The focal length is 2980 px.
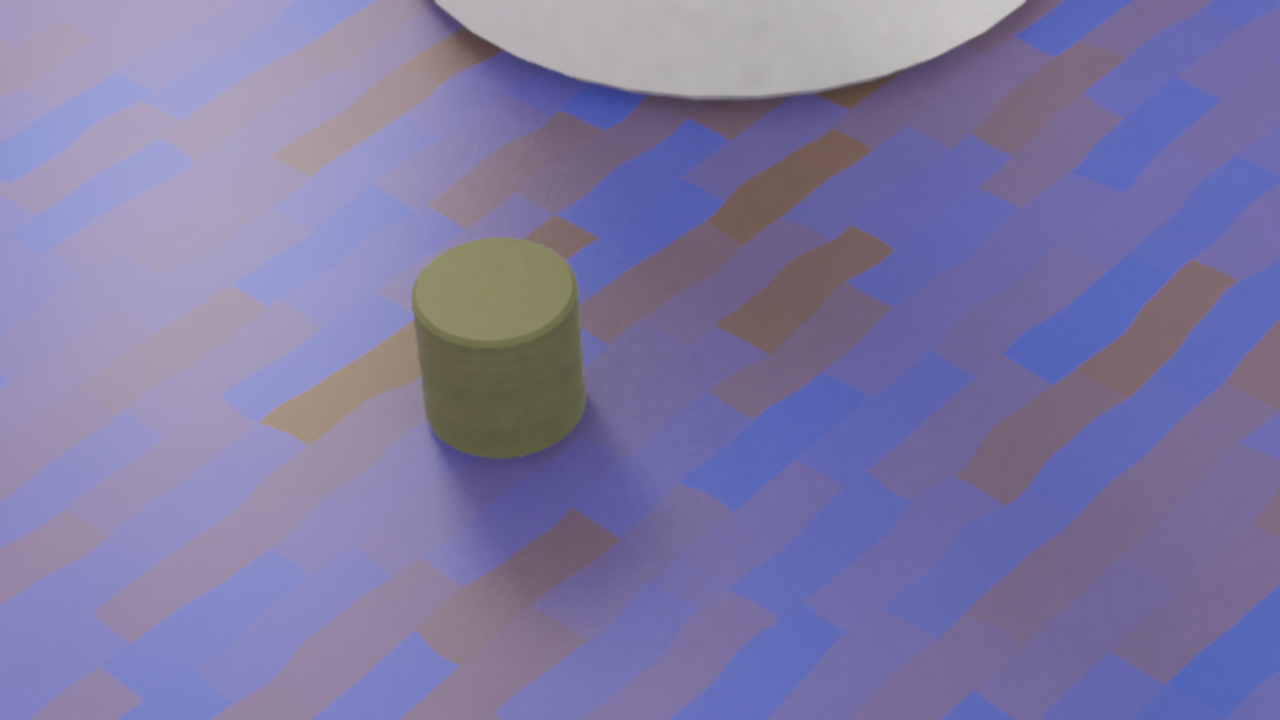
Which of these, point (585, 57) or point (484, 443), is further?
point (585, 57)

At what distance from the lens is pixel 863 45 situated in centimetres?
56.8

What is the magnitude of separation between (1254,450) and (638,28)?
5.69 inches

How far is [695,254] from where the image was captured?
1.785 ft

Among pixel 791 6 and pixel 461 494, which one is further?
pixel 791 6

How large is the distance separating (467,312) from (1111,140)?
0.14 m

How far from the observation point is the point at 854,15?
22.17 inches

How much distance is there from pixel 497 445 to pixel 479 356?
0.02 metres

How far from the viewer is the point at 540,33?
1.890ft

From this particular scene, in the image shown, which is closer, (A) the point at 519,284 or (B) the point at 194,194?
(A) the point at 519,284

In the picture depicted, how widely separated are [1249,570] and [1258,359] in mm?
51

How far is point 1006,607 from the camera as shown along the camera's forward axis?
1.565 ft

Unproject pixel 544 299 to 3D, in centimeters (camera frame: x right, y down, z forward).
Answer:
(-1.6, -1.0, 49.5)

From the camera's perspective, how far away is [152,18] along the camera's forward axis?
605 millimetres

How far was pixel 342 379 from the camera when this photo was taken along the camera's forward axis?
523 millimetres

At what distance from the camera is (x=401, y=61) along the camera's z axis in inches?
23.26

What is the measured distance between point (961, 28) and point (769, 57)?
0.04 meters

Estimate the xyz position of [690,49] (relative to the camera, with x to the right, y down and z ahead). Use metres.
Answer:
(0.010, -0.059, 0.565)

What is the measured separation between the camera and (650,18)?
56.2 cm

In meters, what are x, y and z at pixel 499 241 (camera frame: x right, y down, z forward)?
(-0.024, -0.020, 0.507)

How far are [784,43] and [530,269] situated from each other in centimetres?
9.0
